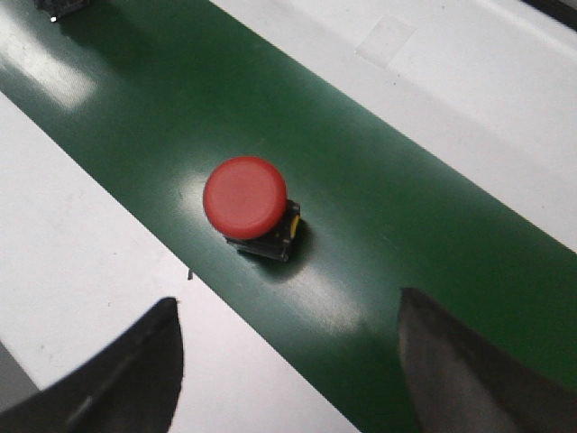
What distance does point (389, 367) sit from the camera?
0.237 metres

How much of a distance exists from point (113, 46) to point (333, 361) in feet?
0.850

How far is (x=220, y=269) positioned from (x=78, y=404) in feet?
0.633

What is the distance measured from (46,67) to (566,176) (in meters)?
0.380

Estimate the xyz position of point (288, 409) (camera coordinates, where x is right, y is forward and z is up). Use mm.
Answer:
(2, 302, -138)

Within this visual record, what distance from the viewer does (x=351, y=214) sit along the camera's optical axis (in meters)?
0.263

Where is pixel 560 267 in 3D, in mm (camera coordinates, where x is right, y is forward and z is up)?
(148, 241, -33)

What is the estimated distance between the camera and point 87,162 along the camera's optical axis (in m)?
0.293

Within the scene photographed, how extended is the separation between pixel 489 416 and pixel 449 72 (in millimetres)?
335

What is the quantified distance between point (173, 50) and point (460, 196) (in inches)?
8.41

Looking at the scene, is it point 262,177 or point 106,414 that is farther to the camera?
point 262,177

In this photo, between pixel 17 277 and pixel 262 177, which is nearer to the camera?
pixel 262 177

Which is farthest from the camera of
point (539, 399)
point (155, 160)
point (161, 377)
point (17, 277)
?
point (17, 277)

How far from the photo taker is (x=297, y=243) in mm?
261

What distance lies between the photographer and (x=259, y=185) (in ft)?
0.656

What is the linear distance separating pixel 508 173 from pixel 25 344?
379 mm

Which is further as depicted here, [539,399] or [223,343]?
[223,343]

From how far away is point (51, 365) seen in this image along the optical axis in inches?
12.91

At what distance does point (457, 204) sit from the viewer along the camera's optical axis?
0.256 metres

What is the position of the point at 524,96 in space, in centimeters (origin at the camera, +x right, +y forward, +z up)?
(18.3, 34.4, 8.4)

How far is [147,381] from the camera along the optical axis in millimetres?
89

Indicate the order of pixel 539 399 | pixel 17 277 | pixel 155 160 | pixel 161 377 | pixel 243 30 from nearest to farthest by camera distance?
1. pixel 539 399
2. pixel 161 377
3. pixel 155 160
4. pixel 243 30
5. pixel 17 277

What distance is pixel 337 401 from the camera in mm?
235
